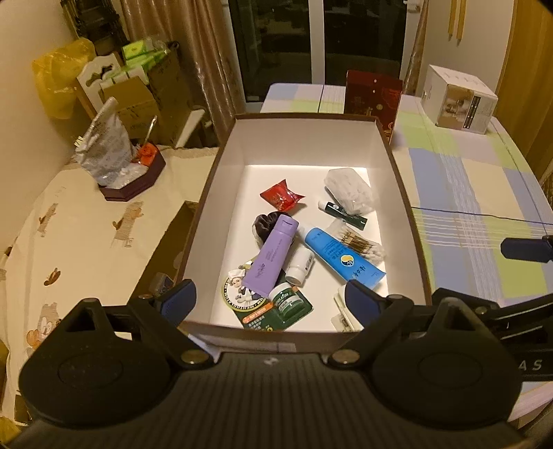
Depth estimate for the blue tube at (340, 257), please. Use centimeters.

From where the picture was taken, the blue tube at (340, 257) is about 32.3 cm away.

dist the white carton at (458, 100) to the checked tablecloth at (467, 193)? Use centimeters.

Between the white carton at (458, 100) and the checked tablecloth at (467, 193), the distance is 26.6 cm.

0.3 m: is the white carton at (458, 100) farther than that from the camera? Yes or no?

Yes

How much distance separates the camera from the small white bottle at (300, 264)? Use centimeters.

The small white bottle at (300, 264) lies at roughly 33.2 cm from the camera.

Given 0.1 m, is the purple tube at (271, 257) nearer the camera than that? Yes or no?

No

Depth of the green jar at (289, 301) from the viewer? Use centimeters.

In camera coordinates, the green jar at (289, 301) has a depth of 29.8 cm.

